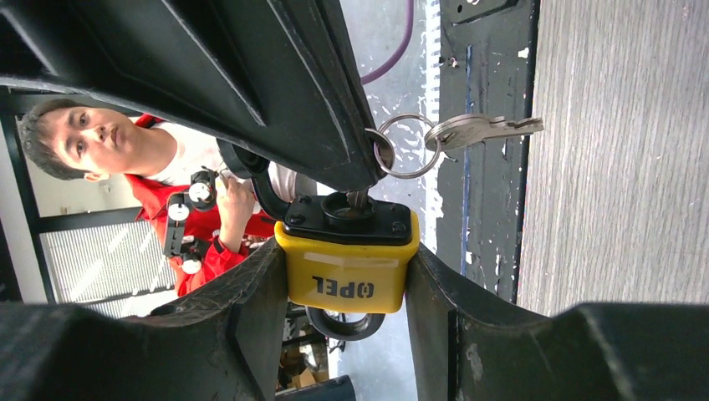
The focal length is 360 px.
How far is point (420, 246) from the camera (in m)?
0.125
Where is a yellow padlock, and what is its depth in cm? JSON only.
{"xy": [345, 276], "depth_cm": 12.3}
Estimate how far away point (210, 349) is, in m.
0.060
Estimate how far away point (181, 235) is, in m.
1.021
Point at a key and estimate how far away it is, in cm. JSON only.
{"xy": [466, 129], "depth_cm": 12.0}
